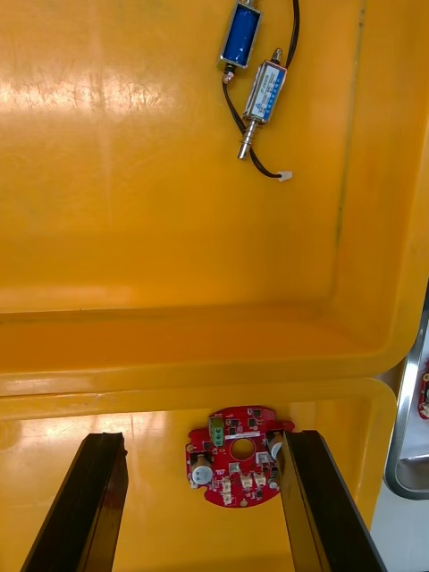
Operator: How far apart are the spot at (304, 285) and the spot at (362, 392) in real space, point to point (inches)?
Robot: Roughly 3.1 inches.
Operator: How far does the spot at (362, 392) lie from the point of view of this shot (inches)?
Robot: Roughly 8.0 inches.
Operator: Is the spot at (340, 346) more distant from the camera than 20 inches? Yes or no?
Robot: No.
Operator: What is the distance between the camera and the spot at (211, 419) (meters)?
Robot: Roughly 0.274 meters.
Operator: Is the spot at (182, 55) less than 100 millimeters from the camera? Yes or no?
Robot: No.
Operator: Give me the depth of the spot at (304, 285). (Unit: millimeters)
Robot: Roughly 250 millimeters.
